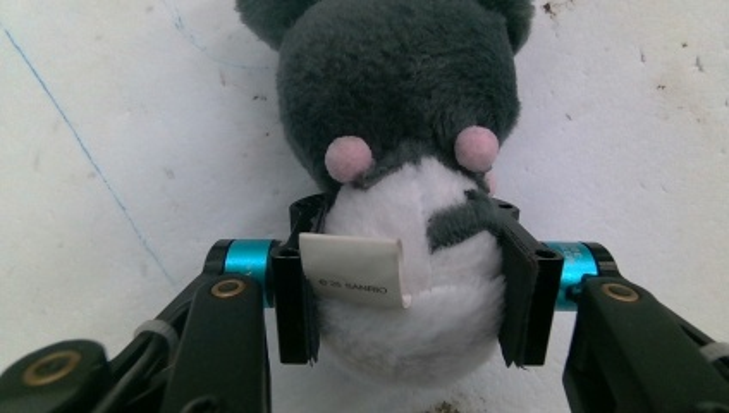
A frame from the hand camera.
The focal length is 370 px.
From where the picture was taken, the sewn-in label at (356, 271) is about 6.5 centimeters away.
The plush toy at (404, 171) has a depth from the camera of 6.8 centimeters.
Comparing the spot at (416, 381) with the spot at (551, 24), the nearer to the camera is the spot at (416, 381).
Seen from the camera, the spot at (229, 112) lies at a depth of 13.6 centimeters.
